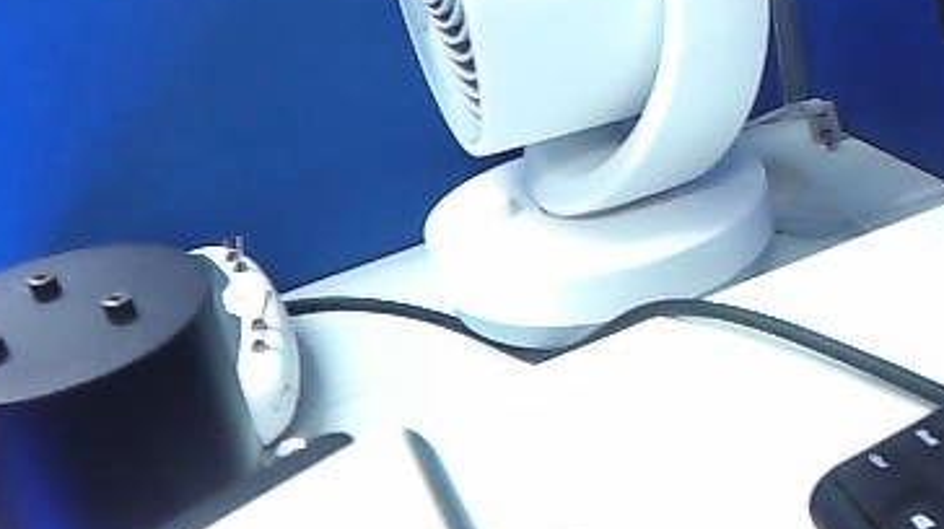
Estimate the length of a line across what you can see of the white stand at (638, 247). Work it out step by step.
Real size ~ 19.3 cm
Endpoints: (435, 259), (769, 240)
Size in the image = sqrt((769 - 435)**2 + (259 - 240)**2) = 335 px
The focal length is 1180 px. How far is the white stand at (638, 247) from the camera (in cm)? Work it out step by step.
Depth = focal length * real size / size in the image = 1180 * 19.3 / 335 = 68.0 cm
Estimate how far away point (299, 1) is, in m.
0.740
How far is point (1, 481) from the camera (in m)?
0.208
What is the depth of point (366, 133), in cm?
78.6
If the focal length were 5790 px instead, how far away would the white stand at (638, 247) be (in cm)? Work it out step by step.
Depth = focal length * real size / size in the image = 5790 * 19.3 / 335 = 333.6 cm
